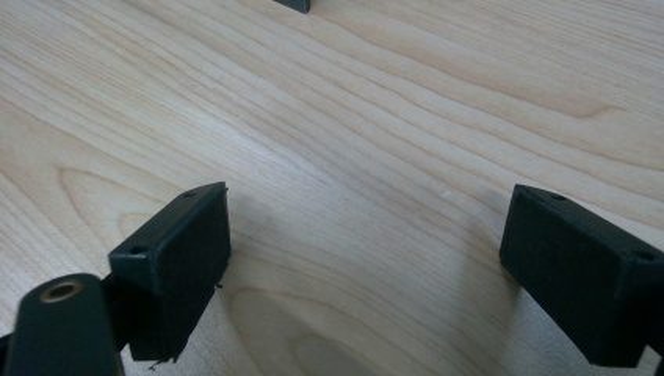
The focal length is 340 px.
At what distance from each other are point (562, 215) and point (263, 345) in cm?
7.8

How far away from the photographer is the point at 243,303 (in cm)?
9.6

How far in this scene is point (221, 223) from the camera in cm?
8.5

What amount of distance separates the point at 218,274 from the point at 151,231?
26 millimetres

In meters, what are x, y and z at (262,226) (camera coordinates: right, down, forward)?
(-0.021, 0.012, 0.106)

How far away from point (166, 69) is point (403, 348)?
0.439 feet

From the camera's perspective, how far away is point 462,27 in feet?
0.48

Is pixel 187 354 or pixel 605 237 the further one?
pixel 187 354

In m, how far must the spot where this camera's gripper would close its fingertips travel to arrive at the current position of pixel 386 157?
0.02

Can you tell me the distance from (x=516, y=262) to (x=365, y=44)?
0.339ft

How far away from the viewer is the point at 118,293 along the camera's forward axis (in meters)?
0.06

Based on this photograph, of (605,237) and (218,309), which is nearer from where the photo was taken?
(605,237)

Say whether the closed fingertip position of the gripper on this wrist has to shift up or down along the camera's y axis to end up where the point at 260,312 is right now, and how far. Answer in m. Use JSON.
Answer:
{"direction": "down", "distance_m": 0.026}

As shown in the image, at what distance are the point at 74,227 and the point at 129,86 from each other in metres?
0.06

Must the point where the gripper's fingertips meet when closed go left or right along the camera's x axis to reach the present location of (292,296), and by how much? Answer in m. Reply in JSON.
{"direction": "left", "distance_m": 0.020}

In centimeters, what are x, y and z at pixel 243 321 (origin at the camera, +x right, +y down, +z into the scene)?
(-2.4, 3.7, 9.3)

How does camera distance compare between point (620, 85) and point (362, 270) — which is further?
point (620, 85)

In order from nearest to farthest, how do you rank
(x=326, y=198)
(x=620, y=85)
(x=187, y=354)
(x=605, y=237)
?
(x=605, y=237)
(x=187, y=354)
(x=326, y=198)
(x=620, y=85)

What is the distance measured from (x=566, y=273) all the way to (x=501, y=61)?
0.329 ft

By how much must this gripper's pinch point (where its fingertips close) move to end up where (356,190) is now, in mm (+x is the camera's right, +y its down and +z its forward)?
(-1, -8, -1)

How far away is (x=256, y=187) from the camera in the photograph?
0.369 feet

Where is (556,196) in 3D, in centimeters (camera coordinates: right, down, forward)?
(5.4, 0.2, 8.0)

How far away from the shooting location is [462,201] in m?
0.11

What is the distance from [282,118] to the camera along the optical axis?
12.6 centimetres

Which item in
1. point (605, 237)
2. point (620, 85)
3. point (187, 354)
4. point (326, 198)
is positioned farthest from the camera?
point (620, 85)

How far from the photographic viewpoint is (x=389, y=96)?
0.427ft

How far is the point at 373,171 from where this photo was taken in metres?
0.12
